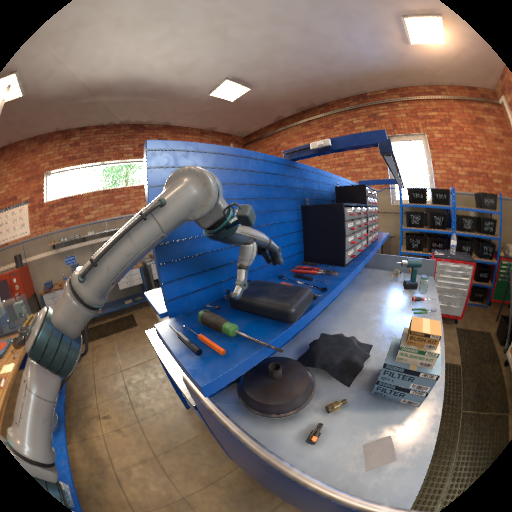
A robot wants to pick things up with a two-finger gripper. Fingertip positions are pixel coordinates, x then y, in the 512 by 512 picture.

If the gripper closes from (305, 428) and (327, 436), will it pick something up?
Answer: Yes

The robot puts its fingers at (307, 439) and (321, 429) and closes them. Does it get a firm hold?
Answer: No

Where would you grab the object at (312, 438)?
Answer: [[307, 431], [323, 436]]

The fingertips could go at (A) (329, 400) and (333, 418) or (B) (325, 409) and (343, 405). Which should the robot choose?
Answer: A

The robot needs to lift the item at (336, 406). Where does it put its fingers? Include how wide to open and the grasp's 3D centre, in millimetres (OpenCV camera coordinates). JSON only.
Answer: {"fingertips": [[333, 400], [339, 415]], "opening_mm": 66, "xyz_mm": [249, 469, 418]}

